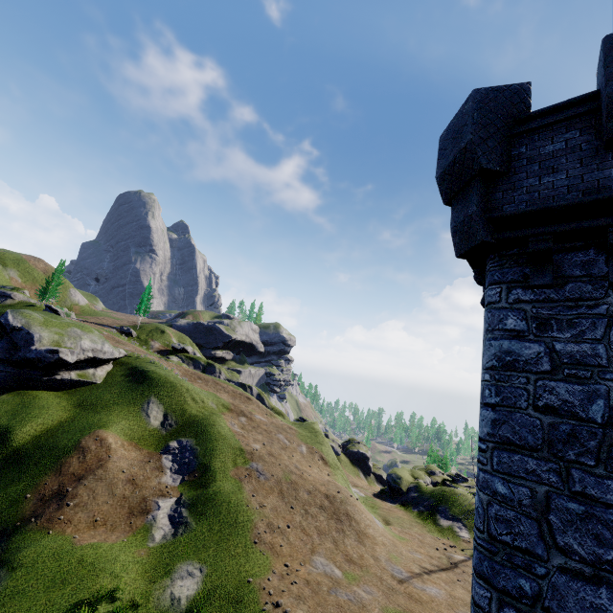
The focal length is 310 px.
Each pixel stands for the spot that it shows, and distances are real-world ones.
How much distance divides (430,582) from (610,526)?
2108 centimetres

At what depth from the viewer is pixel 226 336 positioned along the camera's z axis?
7738 cm

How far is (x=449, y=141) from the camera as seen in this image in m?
6.75

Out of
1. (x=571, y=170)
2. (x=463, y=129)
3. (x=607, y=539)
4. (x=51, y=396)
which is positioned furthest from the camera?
(x=51, y=396)

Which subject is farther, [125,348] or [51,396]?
[125,348]

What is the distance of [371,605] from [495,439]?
56.8 ft

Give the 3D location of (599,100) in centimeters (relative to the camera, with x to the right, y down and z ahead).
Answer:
(499, -352, 522)

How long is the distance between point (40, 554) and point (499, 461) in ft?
74.6

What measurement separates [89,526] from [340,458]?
135ft

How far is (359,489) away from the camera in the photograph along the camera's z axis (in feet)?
132

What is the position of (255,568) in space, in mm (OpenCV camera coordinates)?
(-2894, 14797, 17312)

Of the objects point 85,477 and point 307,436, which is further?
point 307,436

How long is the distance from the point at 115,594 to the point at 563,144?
923 inches

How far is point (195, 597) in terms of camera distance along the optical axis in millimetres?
15359

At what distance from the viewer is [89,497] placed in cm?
2066

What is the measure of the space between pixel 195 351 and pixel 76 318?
2294cm

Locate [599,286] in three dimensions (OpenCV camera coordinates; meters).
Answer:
(4.67, -0.31, 4.89)

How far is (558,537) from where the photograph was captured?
441cm

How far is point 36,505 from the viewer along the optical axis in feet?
65.2

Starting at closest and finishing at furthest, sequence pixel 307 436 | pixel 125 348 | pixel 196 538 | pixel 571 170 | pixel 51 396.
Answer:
pixel 571 170, pixel 196 538, pixel 51 396, pixel 307 436, pixel 125 348

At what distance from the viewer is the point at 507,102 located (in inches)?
240

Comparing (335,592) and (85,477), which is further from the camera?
(85,477)

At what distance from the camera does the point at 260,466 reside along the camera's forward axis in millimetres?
27266
